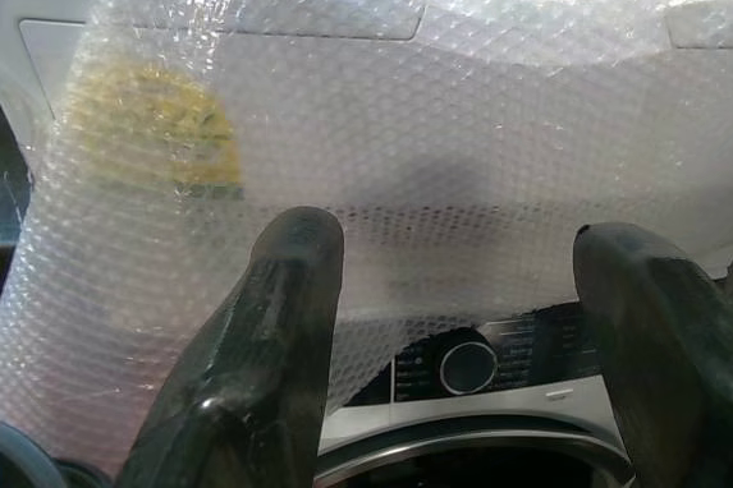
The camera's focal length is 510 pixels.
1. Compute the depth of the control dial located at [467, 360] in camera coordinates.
That's 42.0cm.
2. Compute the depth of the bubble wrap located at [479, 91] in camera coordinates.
That's 26.4cm.
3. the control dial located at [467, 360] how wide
Around 5.2cm across.
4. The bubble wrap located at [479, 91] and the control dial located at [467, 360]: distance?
Roughly 24.8cm in a straight line.
